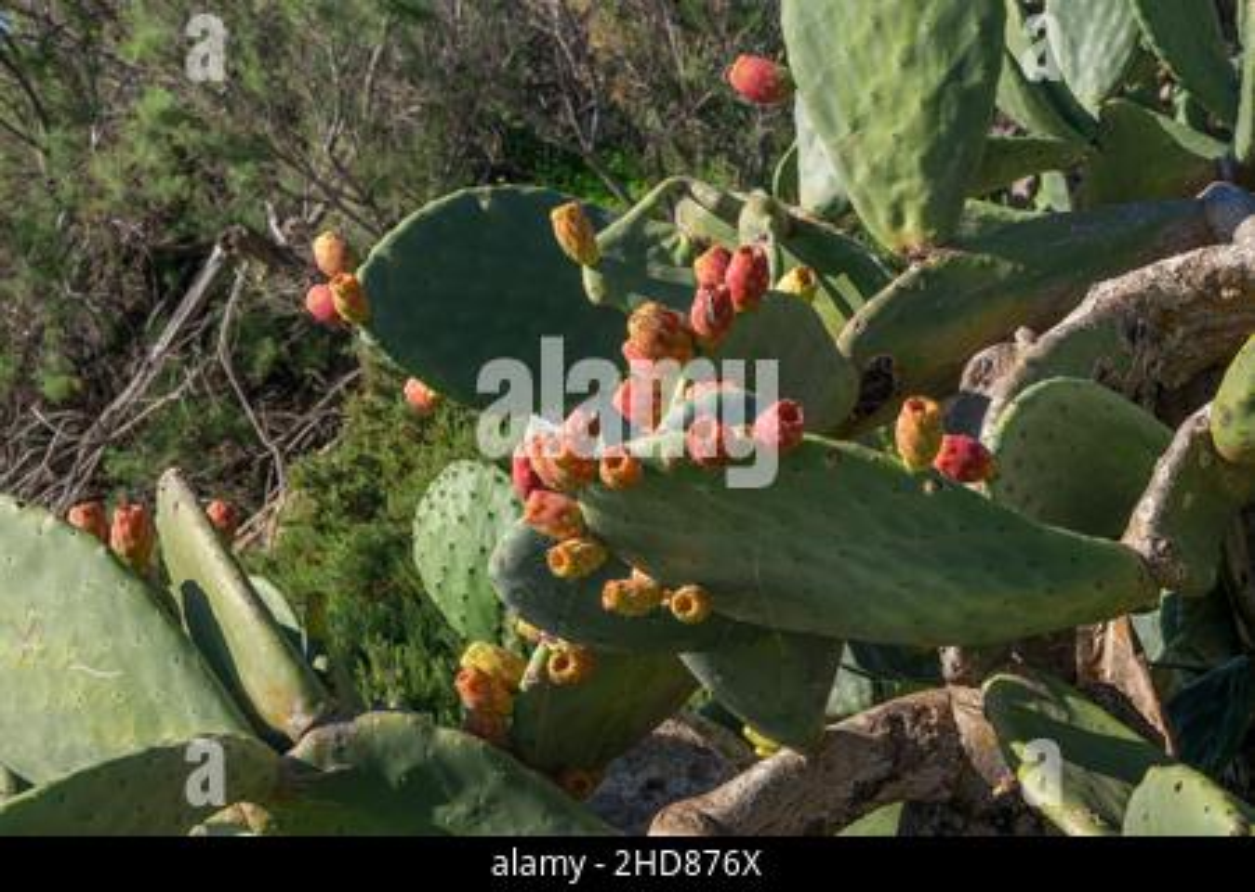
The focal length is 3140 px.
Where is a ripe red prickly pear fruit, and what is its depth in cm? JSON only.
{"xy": [918, 433], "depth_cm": 243.4}
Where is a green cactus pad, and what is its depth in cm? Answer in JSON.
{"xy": [865, 553], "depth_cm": 250.4}
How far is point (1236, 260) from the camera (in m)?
2.828
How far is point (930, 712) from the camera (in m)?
2.687
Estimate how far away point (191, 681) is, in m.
2.627
